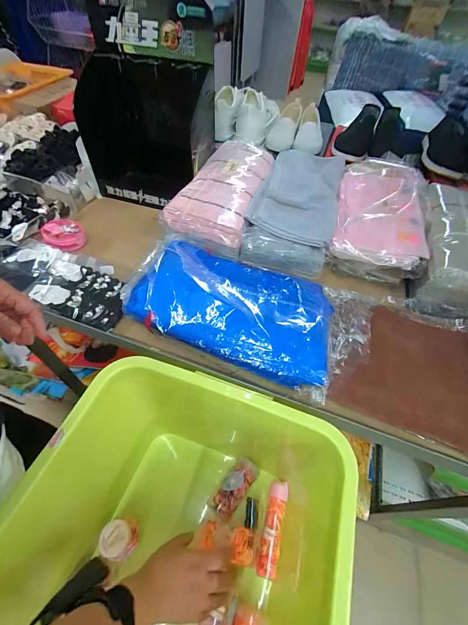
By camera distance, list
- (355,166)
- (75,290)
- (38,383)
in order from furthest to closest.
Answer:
(38,383), (355,166), (75,290)

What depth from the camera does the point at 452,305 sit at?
1.705 feet

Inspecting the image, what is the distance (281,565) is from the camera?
0.490 m

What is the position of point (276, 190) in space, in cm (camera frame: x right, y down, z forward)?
(9.6, -27.8, 62.5)

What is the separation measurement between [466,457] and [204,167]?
74.5 cm

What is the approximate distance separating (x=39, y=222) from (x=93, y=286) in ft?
0.931

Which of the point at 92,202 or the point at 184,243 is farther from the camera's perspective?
the point at 92,202

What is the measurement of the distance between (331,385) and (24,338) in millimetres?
462

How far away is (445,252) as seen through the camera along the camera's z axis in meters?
0.508

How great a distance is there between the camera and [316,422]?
1.275ft

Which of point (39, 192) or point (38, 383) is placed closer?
point (39, 192)

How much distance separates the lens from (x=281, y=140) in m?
0.777

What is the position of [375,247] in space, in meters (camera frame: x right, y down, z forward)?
(0.280, -0.130, 0.546)

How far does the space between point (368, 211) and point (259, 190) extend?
9.49 inches

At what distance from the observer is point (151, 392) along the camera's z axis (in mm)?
493

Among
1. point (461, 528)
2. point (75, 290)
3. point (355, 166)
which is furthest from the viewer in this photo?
point (461, 528)

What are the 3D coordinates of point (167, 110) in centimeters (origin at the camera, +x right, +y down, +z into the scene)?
(-17.5, -53.0, 72.1)

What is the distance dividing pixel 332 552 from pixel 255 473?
0.923ft

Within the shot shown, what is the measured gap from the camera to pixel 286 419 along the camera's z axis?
1.320 ft

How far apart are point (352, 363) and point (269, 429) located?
173 millimetres

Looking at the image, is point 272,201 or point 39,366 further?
point 39,366

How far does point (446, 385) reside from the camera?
0.460m

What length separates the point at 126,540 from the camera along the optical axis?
48.7cm
